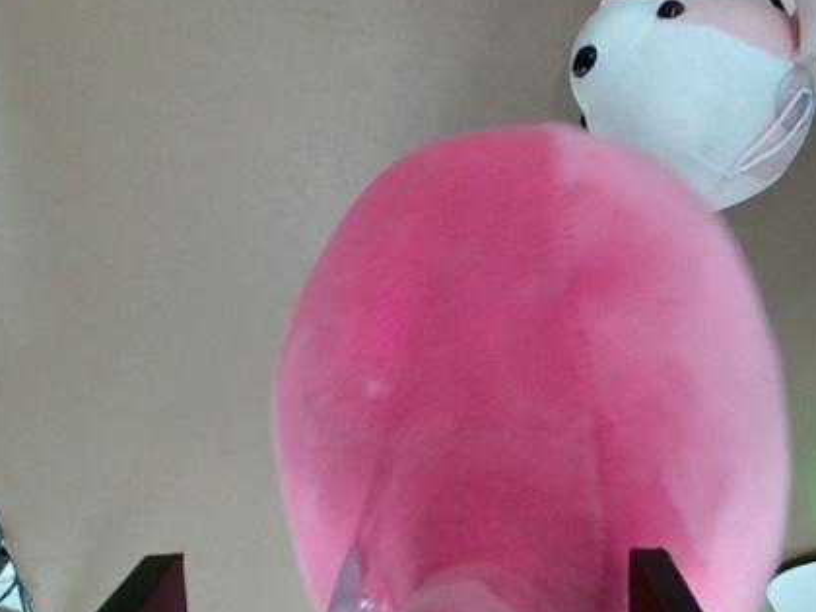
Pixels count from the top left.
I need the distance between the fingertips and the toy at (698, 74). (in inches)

I estimate 9.5 inches.

